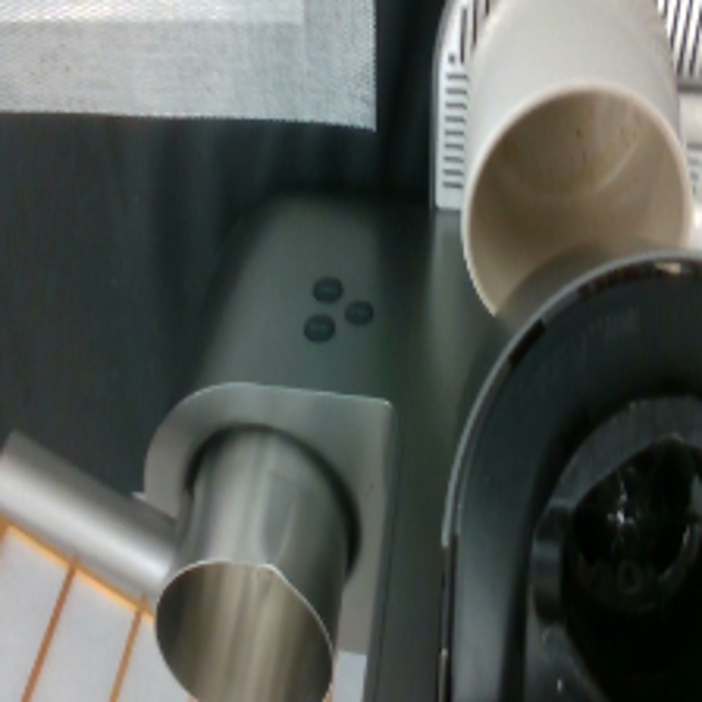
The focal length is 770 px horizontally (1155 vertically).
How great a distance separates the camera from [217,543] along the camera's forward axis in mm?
356

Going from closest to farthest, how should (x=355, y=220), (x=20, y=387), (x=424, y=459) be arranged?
(x=424, y=459) < (x=355, y=220) < (x=20, y=387)

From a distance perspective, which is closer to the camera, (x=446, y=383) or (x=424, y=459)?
(x=424, y=459)

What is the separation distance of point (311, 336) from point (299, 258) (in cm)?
5.0

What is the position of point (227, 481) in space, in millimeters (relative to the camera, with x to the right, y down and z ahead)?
(-67, 43, 380)

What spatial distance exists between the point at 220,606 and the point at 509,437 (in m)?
0.250

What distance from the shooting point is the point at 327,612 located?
0.368 meters

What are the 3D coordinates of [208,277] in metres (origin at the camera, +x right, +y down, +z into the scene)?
(-0.104, -0.034, 0.521)

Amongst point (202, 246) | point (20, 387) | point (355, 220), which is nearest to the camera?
point (355, 220)

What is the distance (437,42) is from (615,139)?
3.87 inches

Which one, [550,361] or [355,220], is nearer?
[550,361]

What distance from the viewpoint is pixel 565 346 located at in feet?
0.612

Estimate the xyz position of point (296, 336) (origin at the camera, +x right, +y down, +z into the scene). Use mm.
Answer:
(-34, -5, 391)

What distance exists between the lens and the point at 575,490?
0.184 meters

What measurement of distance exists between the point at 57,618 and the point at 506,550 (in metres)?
0.597

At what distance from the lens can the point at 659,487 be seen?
212 mm

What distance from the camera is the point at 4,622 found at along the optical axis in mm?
676

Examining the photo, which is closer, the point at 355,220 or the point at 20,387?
the point at 355,220

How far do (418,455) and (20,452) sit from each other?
0.185 metres

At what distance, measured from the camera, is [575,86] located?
0.306m

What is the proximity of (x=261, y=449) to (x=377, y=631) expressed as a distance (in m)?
0.111

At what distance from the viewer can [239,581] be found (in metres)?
0.414

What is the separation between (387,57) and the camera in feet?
1.426
